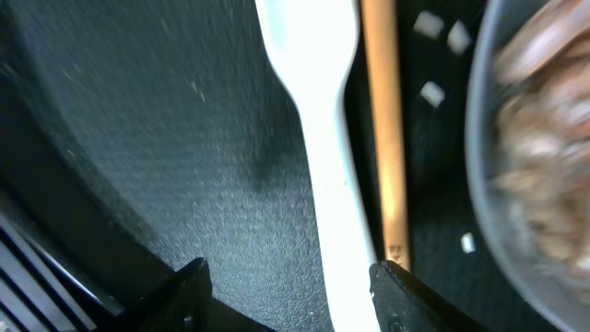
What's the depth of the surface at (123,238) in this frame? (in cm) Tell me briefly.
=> Roughly 13.1 centimeters.
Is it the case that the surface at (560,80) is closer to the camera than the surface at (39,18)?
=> yes
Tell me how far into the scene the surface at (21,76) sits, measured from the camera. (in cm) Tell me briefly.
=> It's about 11.0 centimeters away.
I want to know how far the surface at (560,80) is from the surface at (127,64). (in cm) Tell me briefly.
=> Looks like 12.3 centimeters.
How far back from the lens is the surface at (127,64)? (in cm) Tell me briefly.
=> The depth is 10.0 centimeters.
